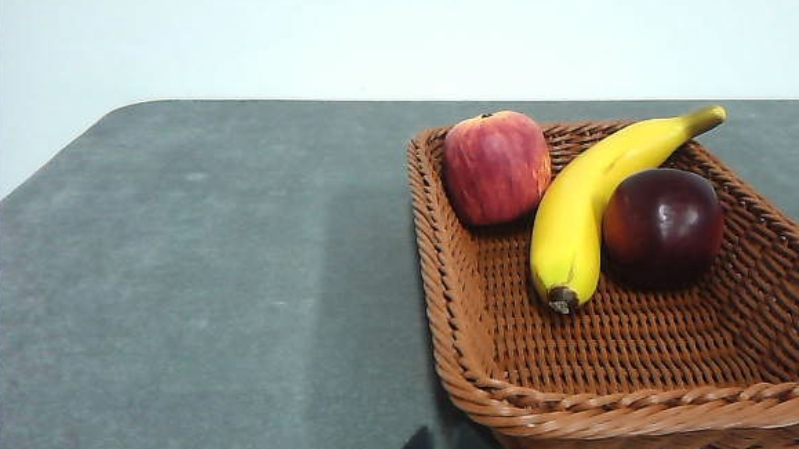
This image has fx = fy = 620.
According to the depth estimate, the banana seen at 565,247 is 13 inches from the camera.
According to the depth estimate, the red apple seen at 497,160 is 15 inches from the camera.
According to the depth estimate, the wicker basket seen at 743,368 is 12 inches from the camera.
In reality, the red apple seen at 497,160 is 3 inches wide.
